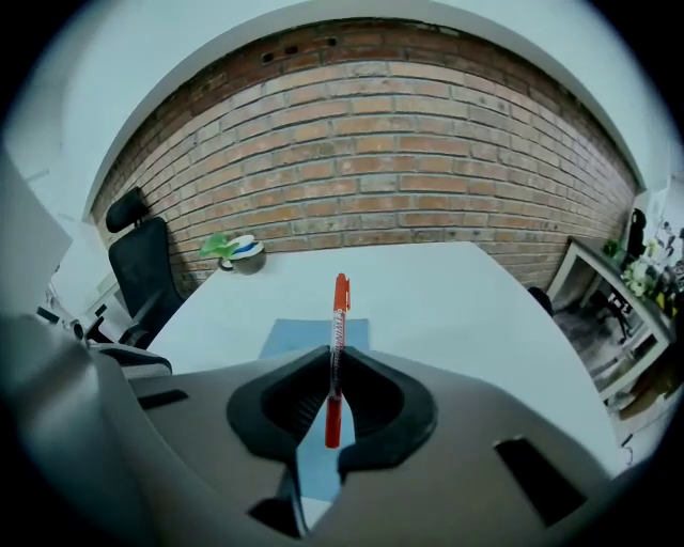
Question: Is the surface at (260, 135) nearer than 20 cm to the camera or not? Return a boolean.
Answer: False

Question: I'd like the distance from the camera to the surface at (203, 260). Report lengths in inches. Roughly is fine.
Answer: I'd say 26 in.

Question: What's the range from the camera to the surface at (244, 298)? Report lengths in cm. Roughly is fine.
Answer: Depth: 32 cm.

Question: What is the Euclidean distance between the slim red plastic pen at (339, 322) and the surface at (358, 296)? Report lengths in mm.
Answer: Approximately 162 mm.

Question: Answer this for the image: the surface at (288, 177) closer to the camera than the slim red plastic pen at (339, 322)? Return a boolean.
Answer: False

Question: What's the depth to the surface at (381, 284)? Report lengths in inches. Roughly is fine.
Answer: It's 12 in away.

